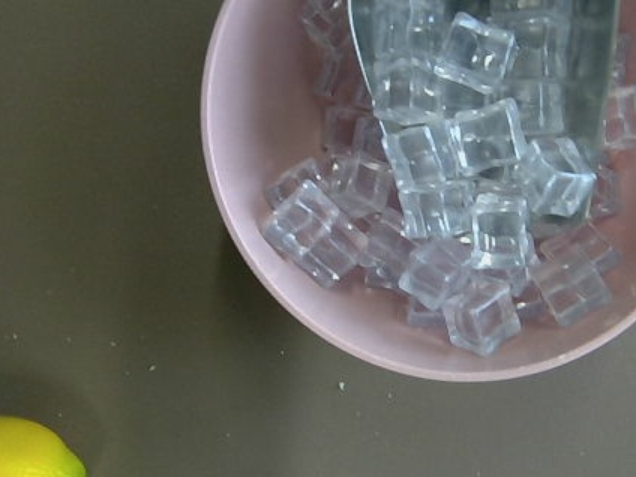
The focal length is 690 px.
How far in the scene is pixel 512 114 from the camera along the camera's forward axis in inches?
10.23

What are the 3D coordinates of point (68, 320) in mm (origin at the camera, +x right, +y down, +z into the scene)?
(-130, 43, 371)

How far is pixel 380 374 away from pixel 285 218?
0.378 ft

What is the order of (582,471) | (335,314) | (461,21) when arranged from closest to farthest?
1. (461,21)
2. (335,314)
3. (582,471)

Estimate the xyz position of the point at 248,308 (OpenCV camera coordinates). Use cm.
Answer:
(-3.6, 3.6, 36.4)

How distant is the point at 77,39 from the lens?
36.5 centimetres

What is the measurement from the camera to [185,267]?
14.40 inches

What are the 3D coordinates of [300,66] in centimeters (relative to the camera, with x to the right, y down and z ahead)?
(-0.8, -8.0, 32.5)

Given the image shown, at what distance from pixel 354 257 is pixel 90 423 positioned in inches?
6.92

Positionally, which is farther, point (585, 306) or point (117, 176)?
point (117, 176)

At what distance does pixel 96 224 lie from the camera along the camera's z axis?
36.8 cm

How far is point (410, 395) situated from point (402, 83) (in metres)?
0.170

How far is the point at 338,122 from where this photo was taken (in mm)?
331

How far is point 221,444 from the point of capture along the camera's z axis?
36.8 centimetres

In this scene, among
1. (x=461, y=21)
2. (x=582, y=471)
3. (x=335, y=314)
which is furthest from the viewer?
(x=582, y=471)

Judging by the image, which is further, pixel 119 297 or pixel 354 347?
pixel 119 297

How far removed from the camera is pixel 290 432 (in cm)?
36.5

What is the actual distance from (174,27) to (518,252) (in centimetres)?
21.1

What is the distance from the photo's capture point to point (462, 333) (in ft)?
0.935

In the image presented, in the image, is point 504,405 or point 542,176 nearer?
point 542,176

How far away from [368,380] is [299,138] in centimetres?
13.0

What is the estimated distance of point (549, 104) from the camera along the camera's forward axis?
26.7 cm

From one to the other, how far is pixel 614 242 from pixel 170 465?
0.249 m
